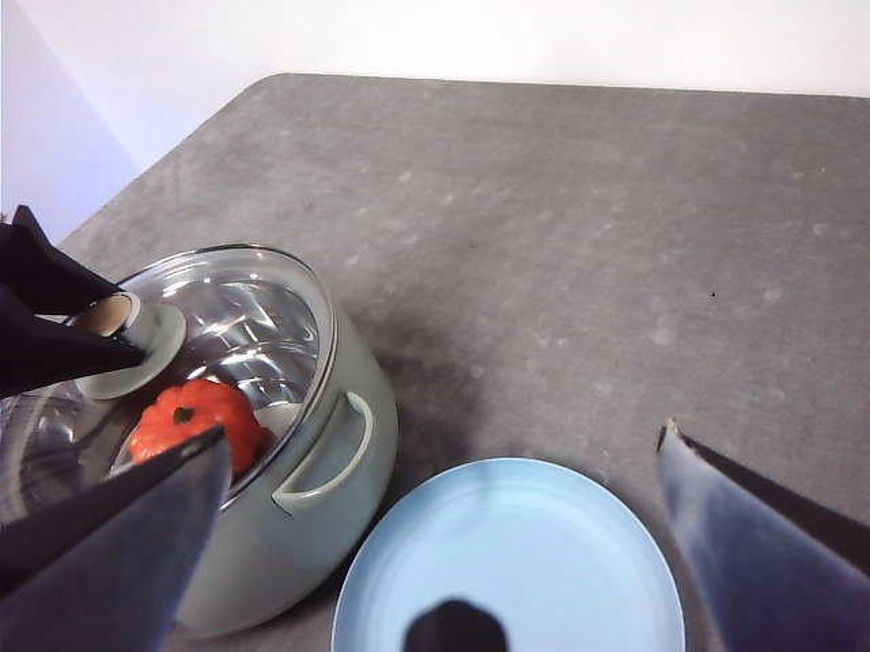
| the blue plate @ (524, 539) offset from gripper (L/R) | right by 5.1cm |
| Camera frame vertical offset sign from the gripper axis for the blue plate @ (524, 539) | down |
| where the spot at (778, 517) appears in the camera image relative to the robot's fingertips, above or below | below |
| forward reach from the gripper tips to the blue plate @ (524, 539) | 20.3cm |
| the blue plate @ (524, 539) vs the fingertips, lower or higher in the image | lower |
